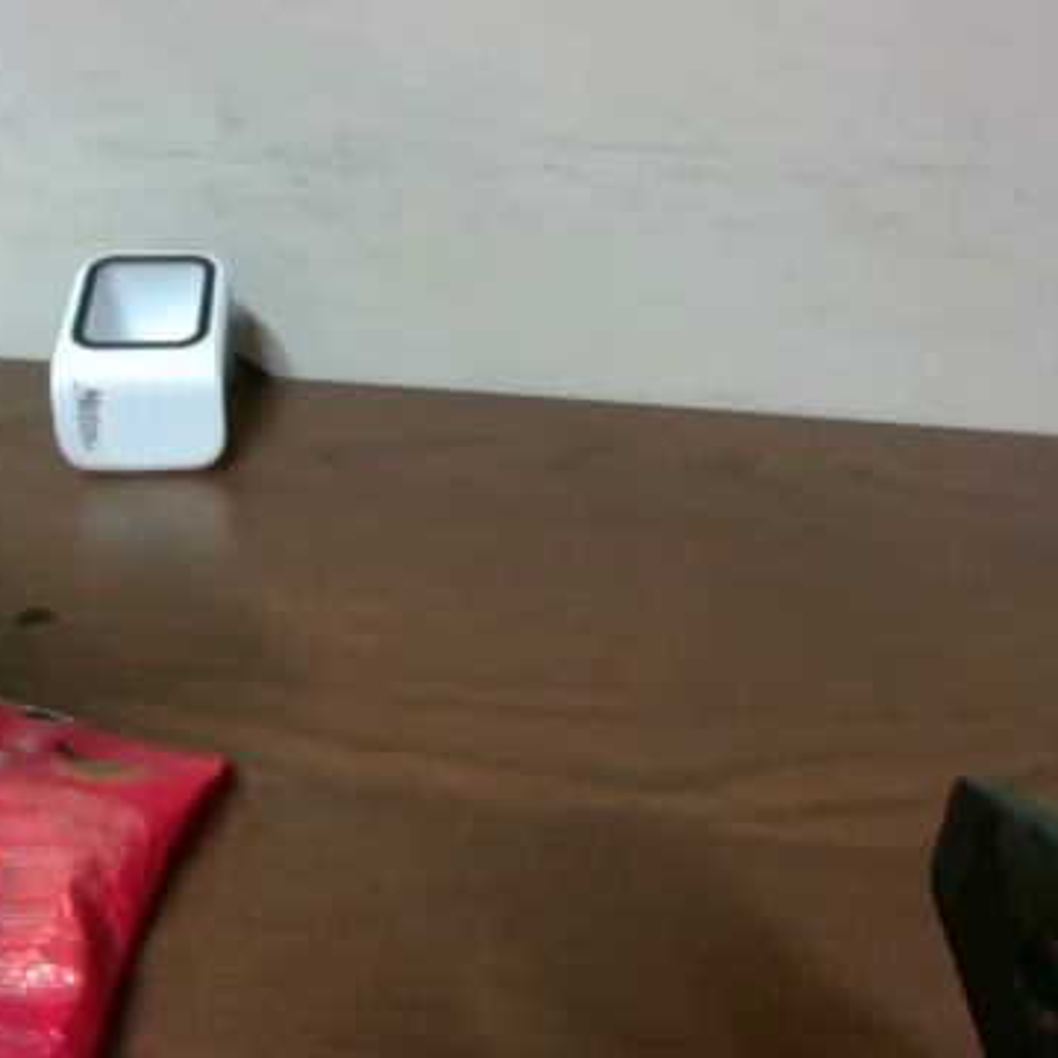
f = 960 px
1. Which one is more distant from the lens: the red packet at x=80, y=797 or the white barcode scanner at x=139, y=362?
the white barcode scanner
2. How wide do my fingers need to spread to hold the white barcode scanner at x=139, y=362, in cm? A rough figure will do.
9 centimetres
